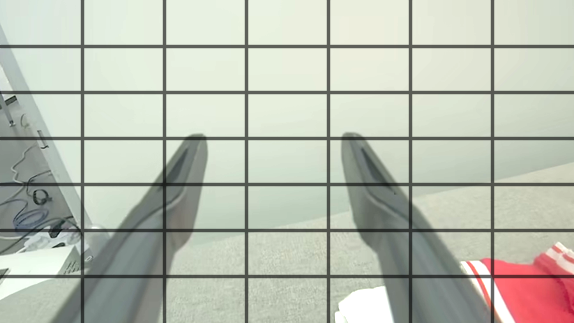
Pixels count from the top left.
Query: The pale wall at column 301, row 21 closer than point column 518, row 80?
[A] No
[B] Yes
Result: B
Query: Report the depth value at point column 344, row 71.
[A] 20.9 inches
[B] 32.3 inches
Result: A
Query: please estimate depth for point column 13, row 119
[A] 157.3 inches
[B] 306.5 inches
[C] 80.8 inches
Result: C
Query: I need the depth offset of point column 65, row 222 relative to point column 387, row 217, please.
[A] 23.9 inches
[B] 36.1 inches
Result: B
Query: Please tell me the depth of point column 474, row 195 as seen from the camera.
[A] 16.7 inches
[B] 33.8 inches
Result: A
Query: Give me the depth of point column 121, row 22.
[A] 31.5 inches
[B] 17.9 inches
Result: B
